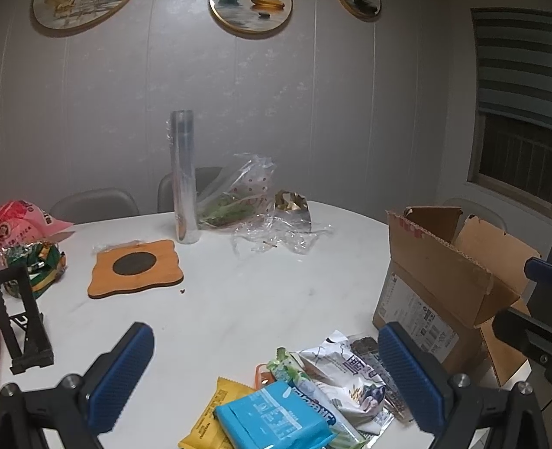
**Question:** how far away is the surface at (439, 294) from the surface at (363, 34)
Tell me briefly.
**Answer:** Straight line: 153.3 cm.

**Question:** depth of the surface at (407, 141)
Tell me briefly.
**Answer:** Roughly 155.0 cm from the viewpoint.

**Question:** Estimate depth: the surface at (363, 34). Tell me briefly.
**Answer:** The depth is 117.1 cm.

**Question:** Does the camera see the surface at (439, 294) from a shorter distance than the surface at (448, 137)? True or false?
**Answer:** True

**Question:** is the camera less than 300 cm away from the surface at (221, 132)
True or false?
**Answer:** True

